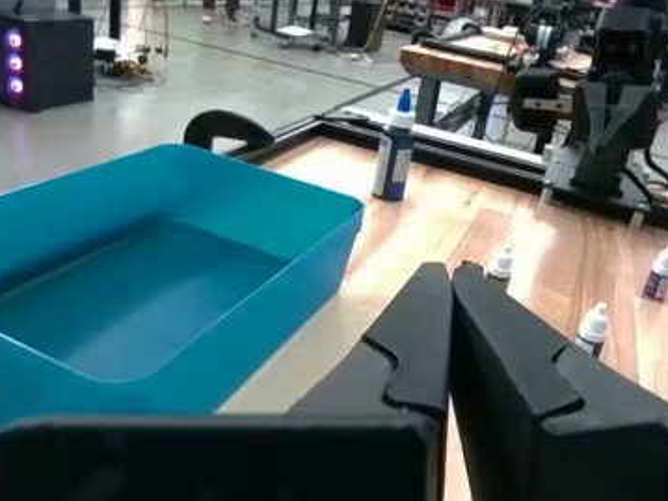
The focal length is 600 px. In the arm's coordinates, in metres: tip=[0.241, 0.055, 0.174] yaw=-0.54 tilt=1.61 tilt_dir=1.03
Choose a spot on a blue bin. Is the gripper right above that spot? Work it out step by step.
Blue bin: at (101, 291)
Spot straight below the gripper: below the image
Offset right in the image ≈ -0.188 m
Offset up in the image ≈ 0.270 m
Image right, in the arm's axes = (cos(yaw), sin(yaw)) = (cos(-0.54), sin(-0.54)) = (0.858, -0.514)
Image up, in the arm's axes = (-sin(yaw), cos(yaw)) = (0.514, 0.858)
Move = offset right × image right + offset up × image up = -0.188 × (0.858, -0.514) + 0.270 × (0.514, 0.858) = (-0.023, 0.328) m
New position = tip + move = (0.241, 0.055) + (-0.023, 0.328) = (0.218, 0.383) m
Length of the move = √((-0.023)² + 0.328²) = 0.329 m
Lined up (within 0.02 m)? 0.329 ≥ 0.02, so no
